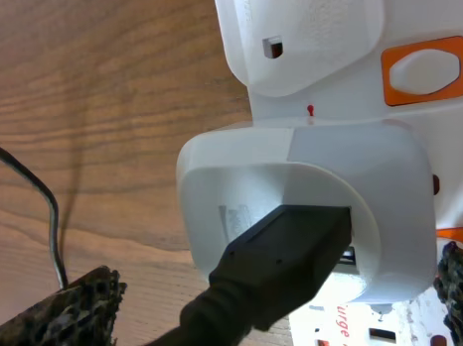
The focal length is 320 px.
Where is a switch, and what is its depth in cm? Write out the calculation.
Location: (425, 71)
Edges: (390, 71), (460, 71)
Size in the image = 460 - 390 = 70 px
True size: about 1.8 cm
Distance = focal length * true size / size in the image = 320 * 1.8 / 70 = 8.2 cm
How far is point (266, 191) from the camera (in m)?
0.073
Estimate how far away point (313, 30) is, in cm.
8.8
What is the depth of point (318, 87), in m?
0.093
